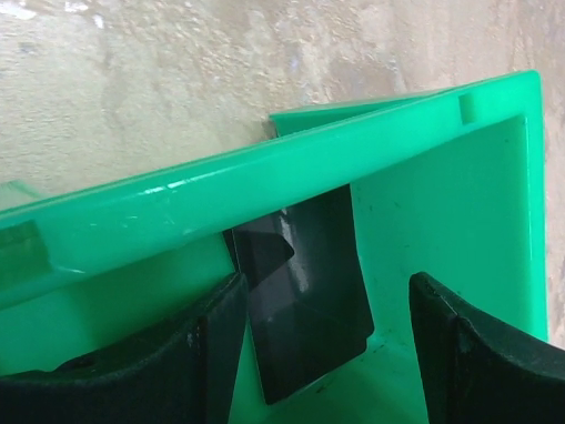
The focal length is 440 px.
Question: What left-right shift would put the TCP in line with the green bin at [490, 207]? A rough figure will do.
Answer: 5 centimetres to the right, roughly.

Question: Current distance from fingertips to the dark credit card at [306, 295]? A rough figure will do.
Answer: 2 centimetres in a straight line.

